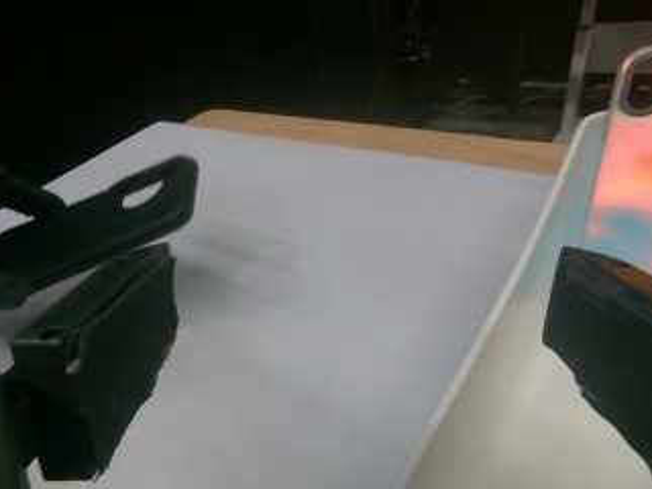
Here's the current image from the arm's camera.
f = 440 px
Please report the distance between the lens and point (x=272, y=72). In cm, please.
about 159 cm

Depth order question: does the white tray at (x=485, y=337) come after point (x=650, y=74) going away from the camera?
no

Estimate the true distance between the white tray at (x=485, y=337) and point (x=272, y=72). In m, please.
about 1.60 m

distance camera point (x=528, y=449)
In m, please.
about 0.21 m

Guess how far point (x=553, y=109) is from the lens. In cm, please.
about 186 cm

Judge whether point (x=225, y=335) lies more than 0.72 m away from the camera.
no

